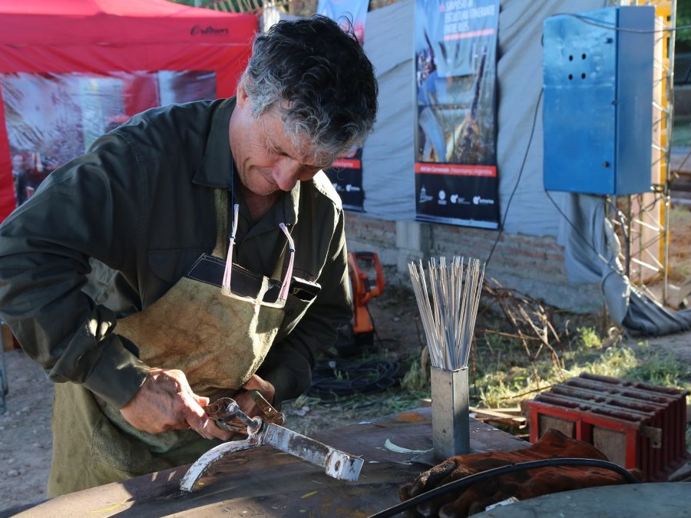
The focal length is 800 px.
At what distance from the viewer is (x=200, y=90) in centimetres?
730

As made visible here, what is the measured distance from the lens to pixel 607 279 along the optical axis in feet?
19.6

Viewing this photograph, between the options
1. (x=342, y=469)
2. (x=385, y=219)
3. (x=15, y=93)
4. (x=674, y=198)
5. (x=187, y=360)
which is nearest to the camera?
(x=342, y=469)

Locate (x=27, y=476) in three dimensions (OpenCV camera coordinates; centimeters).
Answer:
(-178, 121, 439)

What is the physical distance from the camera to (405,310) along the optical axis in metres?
7.61

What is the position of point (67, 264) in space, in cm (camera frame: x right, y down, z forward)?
(-58, 1, 165)

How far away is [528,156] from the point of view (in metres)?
6.46

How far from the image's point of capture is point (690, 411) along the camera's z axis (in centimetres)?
451

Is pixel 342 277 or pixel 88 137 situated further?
pixel 88 137

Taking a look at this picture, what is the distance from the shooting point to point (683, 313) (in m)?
6.36

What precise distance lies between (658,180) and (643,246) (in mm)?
798

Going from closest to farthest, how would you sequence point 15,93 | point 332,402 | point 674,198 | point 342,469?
point 342,469 → point 332,402 → point 15,93 → point 674,198

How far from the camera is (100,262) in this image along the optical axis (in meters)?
1.93

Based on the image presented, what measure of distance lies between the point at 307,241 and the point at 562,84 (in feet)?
13.7

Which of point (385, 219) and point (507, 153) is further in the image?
point (385, 219)

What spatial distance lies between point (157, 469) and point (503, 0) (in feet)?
17.7

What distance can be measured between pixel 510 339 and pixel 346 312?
409 cm

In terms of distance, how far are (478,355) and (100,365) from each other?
4.48 metres

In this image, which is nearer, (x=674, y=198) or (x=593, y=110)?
(x=593, y=110)

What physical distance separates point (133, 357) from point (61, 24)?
5.58m

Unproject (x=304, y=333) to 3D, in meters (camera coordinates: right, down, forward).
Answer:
(-0.12, 0.22, 2.33)

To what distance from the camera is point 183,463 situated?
210 centimetres

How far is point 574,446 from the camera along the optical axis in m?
1.73
